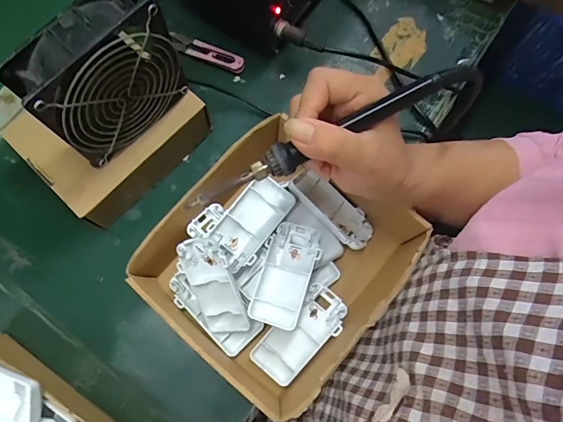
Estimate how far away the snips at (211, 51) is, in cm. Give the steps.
Opposite edges: (172, 39), (244, 67)
Physical size ≈ 9.2 cm
Apparent size = sqrt((244 - 172)^2 + (67 - 39)^2) = 77 px
Focal length ≈ 390 px
Distance from the camera = focal length * physical size / apparent size = 390 * 9.2 / 77 = 46.6 cm
